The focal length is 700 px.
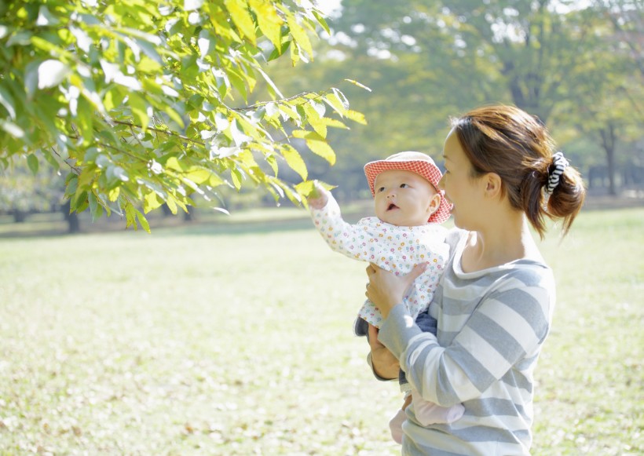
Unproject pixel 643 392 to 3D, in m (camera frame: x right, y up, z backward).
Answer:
(2.71, -1.39, -5.88)

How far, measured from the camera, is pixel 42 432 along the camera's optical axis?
5.27 meters

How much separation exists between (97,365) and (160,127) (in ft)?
18.3

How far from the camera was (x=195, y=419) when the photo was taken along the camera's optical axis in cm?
564

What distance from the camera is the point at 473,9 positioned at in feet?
105

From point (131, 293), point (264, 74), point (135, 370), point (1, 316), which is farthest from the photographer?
point (131, 293)

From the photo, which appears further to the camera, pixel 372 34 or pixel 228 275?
pixel 372 34

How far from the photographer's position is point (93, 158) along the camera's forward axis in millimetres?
1692

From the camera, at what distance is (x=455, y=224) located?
2156mm

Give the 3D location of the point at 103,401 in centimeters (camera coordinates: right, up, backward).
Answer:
(-192, -152, -611)

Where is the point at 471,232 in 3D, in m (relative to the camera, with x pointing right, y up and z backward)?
(0.52, -0.02, -2.44)

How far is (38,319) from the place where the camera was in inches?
392

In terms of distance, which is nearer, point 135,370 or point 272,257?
point 135,370

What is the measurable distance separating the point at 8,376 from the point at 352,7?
102 ft

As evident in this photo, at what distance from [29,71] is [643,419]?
17.1 ft

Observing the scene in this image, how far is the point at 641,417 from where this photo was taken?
207 inches

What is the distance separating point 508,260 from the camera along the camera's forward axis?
2.05 m

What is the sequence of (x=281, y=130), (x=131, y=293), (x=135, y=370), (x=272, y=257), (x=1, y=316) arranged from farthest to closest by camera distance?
1. (x=272, y=257)
2. (x=131, y=293)
3. (x=1, y=316)
4. (x=135, y=370)
5. (x=281, y=130)

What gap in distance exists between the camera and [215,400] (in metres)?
6.16

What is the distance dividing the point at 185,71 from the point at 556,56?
32.3m

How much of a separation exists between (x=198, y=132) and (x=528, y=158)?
3.34 feet

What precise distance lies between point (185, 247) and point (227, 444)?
15.9 m

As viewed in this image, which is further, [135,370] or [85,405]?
[135,370]
